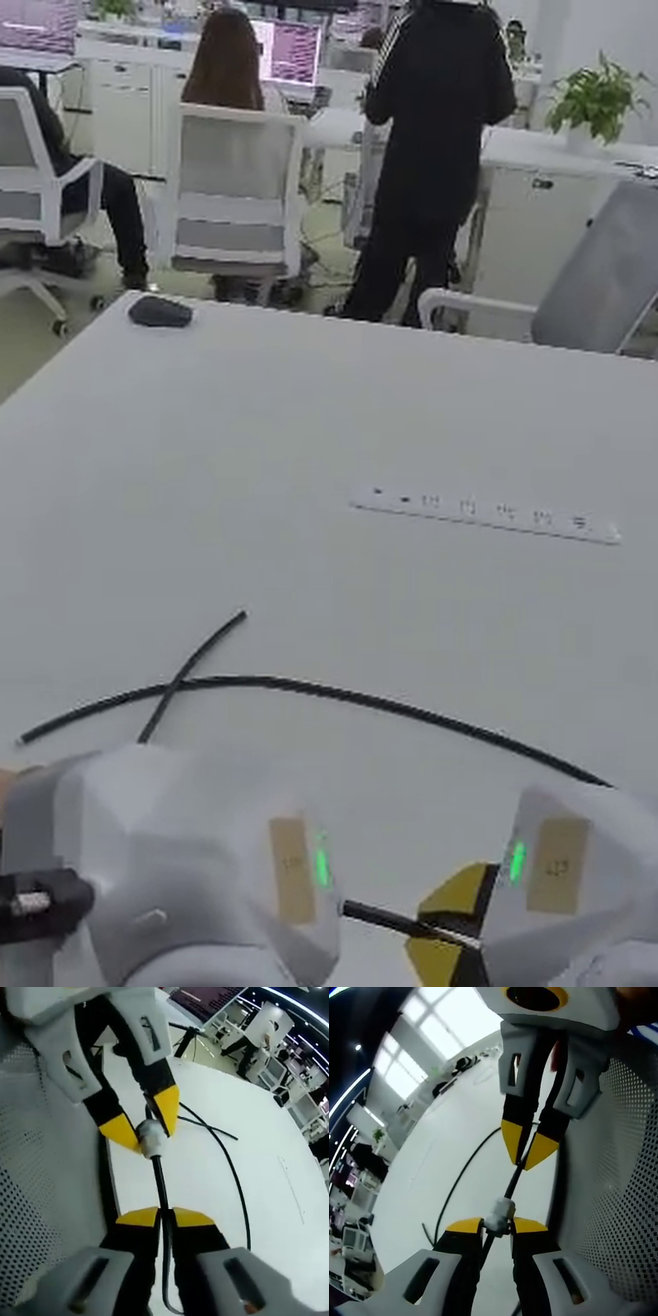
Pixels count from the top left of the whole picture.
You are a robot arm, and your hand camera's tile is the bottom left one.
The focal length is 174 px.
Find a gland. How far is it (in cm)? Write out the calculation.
Location: (150, 1135)
Edges: (138, 1142), (165, 1134)
Apparent span = √((165 − 138)² + (1142 − 1134)²) = 28 px
True span ≈ 2.2 cm
Depth = focal length × true span ÷ apparent span = 174 × 2.2 ÷ 28 = 13.7 cm
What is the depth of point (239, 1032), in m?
3.751
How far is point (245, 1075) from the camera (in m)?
3.482
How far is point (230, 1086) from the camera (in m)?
0.691
